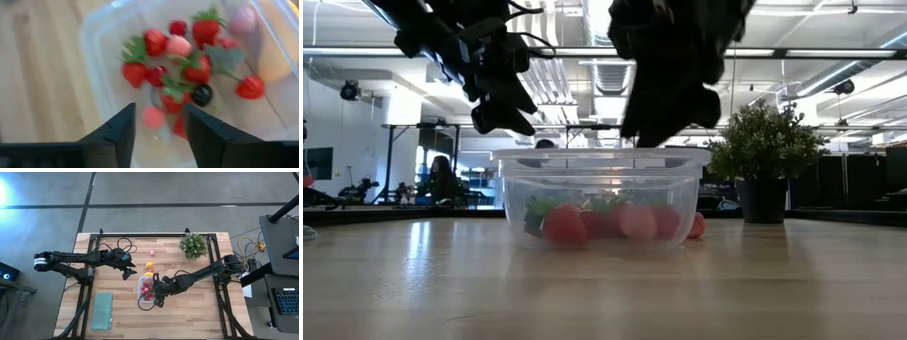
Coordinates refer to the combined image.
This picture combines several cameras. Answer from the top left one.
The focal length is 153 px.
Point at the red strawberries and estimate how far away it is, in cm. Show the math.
Position in the image: (154, 40)
Opposite edges: (151, 55), (157, 29)
Apparent size = √((157 − 151)² + (55 − 29)²) = 27 px
Physical size ≈ 3.1 cm
Distance = focal length × physical size / apparent size = 153 × 3.1 / 27 = 17.6 cm
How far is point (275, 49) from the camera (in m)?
0.155
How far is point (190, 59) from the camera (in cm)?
16.3
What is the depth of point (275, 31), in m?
0.160
